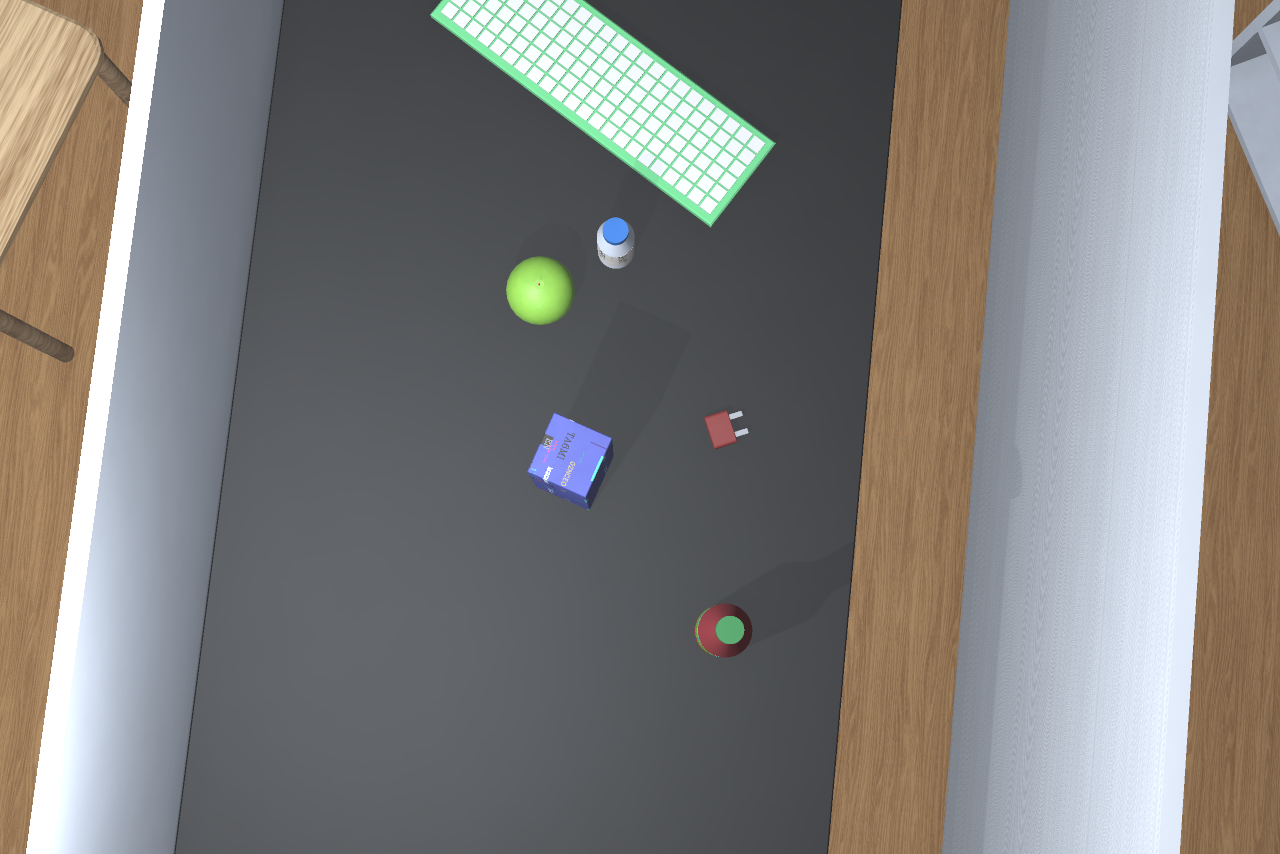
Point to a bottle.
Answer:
[615,243]

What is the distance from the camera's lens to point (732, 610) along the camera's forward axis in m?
2.00

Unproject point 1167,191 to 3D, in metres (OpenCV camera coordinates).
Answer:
(0.552, -0.247, 1.898)

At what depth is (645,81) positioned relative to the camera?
7.265 ft

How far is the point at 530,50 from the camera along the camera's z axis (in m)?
2.22

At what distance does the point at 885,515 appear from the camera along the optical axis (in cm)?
285.3

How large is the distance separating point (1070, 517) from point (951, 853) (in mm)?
755

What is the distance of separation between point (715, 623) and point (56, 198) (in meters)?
1.50

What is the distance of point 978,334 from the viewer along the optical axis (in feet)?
9.47

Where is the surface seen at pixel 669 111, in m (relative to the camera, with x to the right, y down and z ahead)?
(0.036, -0.385, 2.210)

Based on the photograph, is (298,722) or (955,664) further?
(955,664)

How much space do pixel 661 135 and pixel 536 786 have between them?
0.80 metres

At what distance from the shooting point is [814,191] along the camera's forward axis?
2.22 m

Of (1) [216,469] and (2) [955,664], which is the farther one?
(2) [955,664]

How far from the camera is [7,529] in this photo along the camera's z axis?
2841 millimetres

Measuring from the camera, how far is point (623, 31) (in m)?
2.23

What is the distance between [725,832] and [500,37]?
3.263 feet

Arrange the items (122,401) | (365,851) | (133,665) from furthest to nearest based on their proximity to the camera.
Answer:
(365,851) → (133,665) → (122,401)
